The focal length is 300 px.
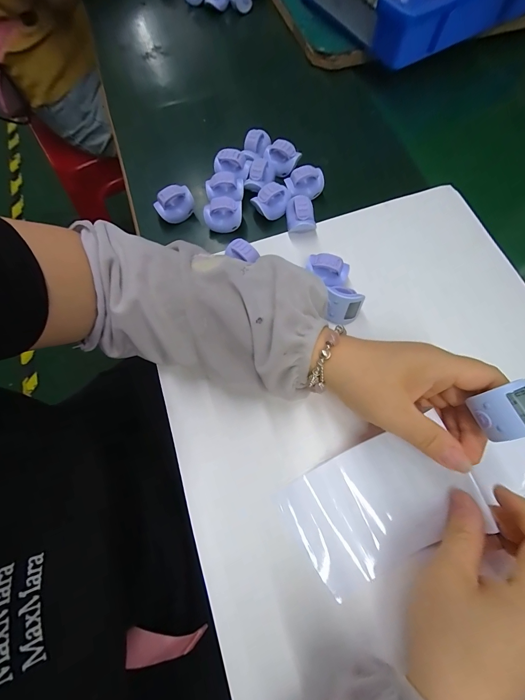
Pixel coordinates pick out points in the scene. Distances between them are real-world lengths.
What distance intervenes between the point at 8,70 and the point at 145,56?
359mm

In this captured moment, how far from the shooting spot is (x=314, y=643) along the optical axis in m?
0.22

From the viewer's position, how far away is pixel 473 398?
0.646 feet

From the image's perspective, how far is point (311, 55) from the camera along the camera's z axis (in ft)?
1.36

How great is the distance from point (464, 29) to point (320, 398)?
49.7 cm

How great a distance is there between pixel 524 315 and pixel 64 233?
44.5cm

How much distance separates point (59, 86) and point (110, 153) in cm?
13.1

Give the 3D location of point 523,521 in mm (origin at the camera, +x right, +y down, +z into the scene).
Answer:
(154, 101, 177)

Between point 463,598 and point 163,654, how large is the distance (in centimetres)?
29.8

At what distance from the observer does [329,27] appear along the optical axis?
0.43 meters

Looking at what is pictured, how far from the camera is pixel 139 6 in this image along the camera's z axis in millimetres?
500

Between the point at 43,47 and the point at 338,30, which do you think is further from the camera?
the point at 43,47

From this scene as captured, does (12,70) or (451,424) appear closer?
(451,424)

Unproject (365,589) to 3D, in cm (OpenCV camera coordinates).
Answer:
(7.6, 17.7, 22.2)

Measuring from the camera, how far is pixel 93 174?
2.484ft

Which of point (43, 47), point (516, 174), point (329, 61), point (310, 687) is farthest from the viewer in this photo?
point (516, 174)

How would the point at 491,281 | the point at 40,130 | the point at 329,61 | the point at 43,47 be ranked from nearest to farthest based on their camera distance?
1. the point at 491,281
2. the point at 329,61
3. the point at 43,47
4. the point at 40,130

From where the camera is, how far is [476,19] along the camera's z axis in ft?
1.23

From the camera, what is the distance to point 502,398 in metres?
0.18

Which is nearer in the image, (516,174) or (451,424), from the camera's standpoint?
(451,424)

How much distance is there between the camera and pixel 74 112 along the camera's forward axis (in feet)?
2.10

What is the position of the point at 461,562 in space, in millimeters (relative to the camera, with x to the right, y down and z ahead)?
(120, 128, 181)

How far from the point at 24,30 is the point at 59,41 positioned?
0.07 metres
